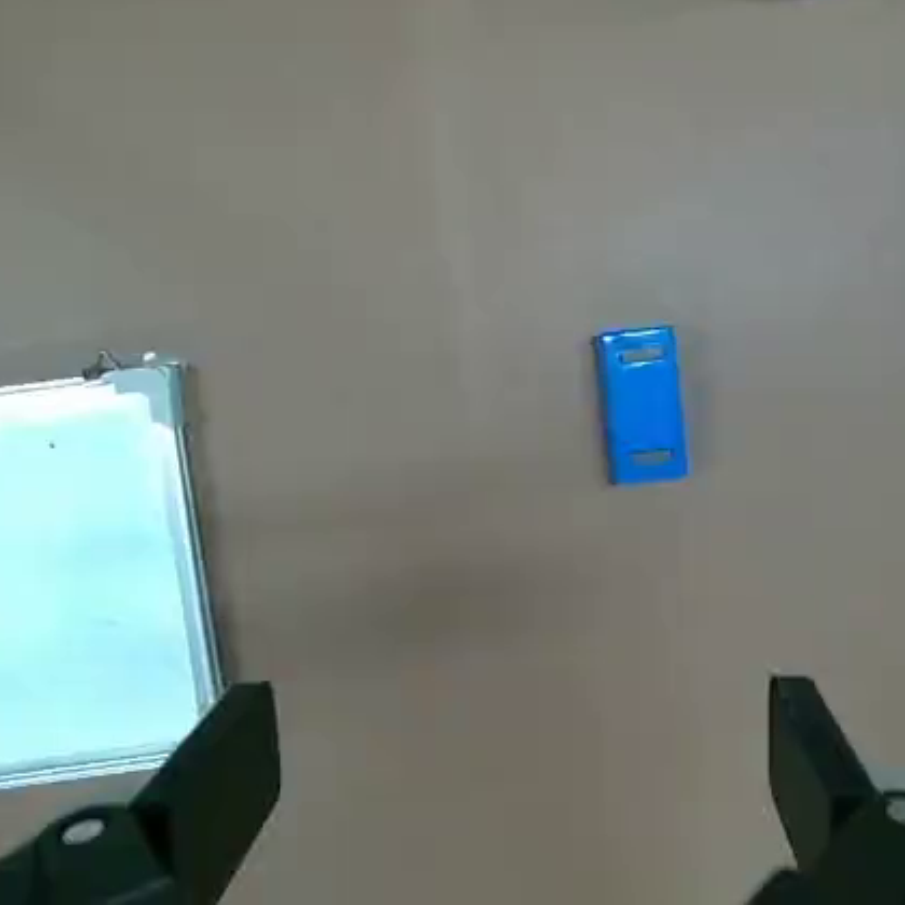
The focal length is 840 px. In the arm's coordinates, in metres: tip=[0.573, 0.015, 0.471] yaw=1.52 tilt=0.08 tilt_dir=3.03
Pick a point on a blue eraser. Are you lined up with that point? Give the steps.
Blue eraser: at (638, 360)
Going straight down, the gripper lands at: (564, 446)
Error right in the picture ≈ 0.053 m
Error up in the picture ≈ 0.062 m
Picture right, in the arm's axes = (cos(yaw), sin(yaw)) = (cos(1.52), sin(1.52)) = (0.051, 0.999)
Picture up, in the arm's axes = (-sin(yaw), cos(yaw)) = (-0.999, 0.051)
Move = error right · picture right + error up · picture up = 0.053 · (0.051, 0.999) + 0.062 · (-0.999, 0.051) = (-0.059, 0.056) m
Target = tip + move = (0.573, 0.015) + (-0.059, 0.056) = (0.514, 0.071) m
Length of the move = √((-0.059)² + 0.056²) = 0.081 m
Lined up (within 0.02 m)? 0.081 ≥ 0.02, so no
